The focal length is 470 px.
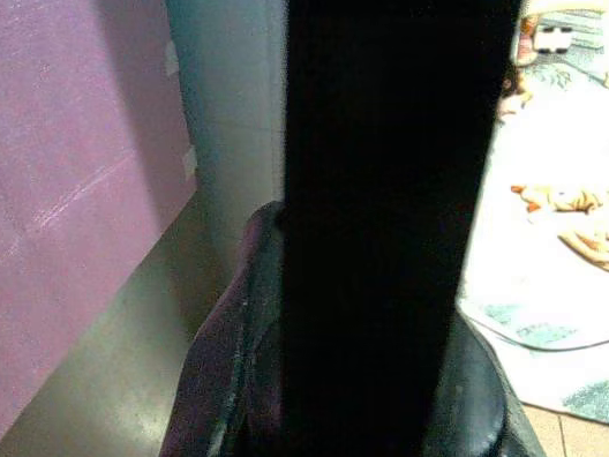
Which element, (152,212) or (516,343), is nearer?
(152,212)

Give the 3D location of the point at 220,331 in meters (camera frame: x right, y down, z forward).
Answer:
(-0.012, 0.014, 0.067)

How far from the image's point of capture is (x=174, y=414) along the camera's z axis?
6.1 centimetres

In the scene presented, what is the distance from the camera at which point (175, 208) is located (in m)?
0.60

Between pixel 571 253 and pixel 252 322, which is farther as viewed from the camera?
pixel 571 253

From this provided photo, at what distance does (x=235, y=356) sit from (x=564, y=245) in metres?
1.34

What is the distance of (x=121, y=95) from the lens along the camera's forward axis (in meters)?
0.44

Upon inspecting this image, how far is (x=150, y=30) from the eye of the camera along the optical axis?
0.47 meters

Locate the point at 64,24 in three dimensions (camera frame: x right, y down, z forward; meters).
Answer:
(-0.181, -0.153, 0.349)

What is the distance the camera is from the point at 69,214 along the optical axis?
394 millimetres

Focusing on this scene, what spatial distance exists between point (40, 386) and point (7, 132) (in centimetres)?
21.6

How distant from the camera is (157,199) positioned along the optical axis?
0.54 metres

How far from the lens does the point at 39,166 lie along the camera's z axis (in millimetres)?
351

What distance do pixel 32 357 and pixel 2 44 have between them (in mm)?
240

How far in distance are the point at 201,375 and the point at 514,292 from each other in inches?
45.54

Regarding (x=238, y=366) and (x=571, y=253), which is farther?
(x=571, y=253)

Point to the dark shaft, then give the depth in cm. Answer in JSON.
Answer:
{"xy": [382, 174], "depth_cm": 5.1}

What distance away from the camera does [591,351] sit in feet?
3.23
